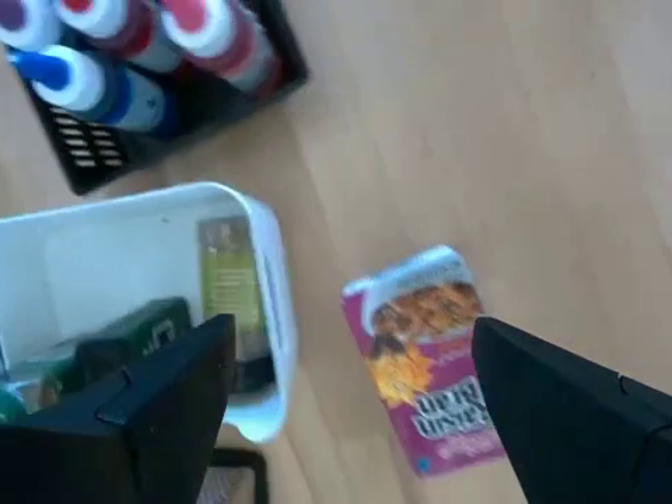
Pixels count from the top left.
Question: left or right of the gripper, the white bin at <111, 266>? Reply in plain English.
Answer: That's left.

Question: How far to go forward till I'm level with the white bin at <111, 266>? Reply in plain English.
Answer: Roughly 20.7 cm ahead of the tips.

